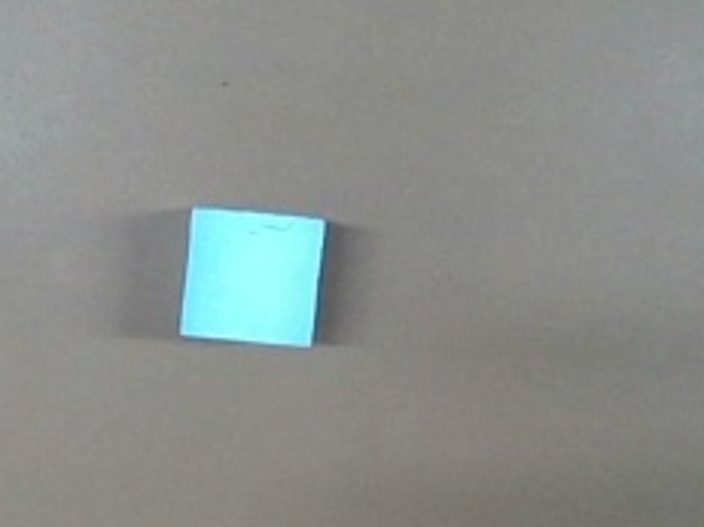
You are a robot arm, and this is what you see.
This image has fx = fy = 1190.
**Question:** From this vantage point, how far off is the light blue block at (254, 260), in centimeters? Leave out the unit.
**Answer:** 54

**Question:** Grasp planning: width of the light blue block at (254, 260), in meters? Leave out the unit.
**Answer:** 0.06

